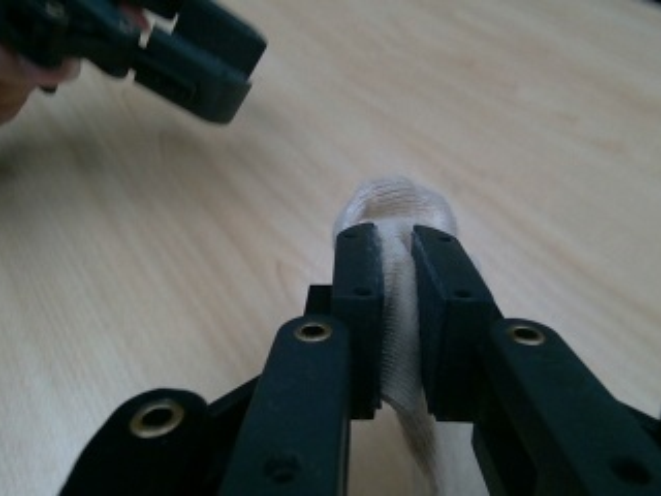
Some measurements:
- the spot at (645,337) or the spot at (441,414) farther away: spot at (645,337)
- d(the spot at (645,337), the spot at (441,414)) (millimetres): 161
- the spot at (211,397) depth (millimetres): 171
